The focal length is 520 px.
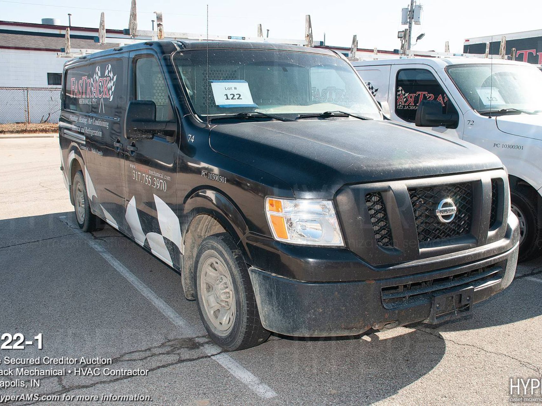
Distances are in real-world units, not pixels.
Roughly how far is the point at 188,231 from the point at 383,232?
1537mm

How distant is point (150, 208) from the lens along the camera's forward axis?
4.57 metres

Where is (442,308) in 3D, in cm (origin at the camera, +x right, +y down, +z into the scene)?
(106, 65, 321)

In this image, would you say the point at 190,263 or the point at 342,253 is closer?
the point at 342,253

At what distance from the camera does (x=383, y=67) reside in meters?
7.38

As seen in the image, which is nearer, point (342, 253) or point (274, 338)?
point (342, 253)

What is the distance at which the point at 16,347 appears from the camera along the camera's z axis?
376cm

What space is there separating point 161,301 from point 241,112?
1860 mm

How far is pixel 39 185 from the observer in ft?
34.9

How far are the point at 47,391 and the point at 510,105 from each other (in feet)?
18.3

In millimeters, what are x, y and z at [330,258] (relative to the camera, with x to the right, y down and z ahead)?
(334, 311, 2939)

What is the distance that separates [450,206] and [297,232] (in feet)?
3.32

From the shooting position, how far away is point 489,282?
346 cm

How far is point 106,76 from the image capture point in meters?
5.61

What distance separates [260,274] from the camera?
10.3 ft

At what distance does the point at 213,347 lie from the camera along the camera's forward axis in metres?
3.80

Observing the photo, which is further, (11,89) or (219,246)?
(11,89)

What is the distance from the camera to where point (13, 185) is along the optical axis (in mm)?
10559

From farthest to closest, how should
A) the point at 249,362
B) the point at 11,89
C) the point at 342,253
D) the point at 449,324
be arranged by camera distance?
the point at 11,89
the point at 449,324
the point at 249,362
the point at 342,253

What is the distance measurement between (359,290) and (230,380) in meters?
1.06

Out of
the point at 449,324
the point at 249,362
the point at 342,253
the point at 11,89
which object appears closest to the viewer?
the point at 342,253

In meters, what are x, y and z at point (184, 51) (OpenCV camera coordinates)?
(-0.71, -1.25, 4.28)

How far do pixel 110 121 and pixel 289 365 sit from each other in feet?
10.3
